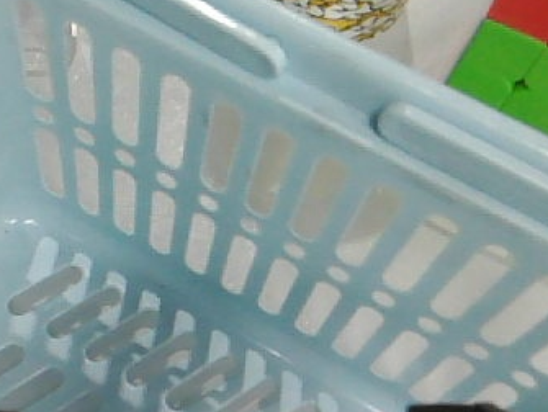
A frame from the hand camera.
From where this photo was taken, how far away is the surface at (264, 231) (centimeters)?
30.7
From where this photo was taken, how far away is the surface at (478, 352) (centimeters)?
30.2
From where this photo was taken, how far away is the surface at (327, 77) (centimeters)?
23.6
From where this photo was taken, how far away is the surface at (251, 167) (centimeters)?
27.8
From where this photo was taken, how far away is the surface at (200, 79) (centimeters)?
25.2
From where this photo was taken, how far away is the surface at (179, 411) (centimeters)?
36.1
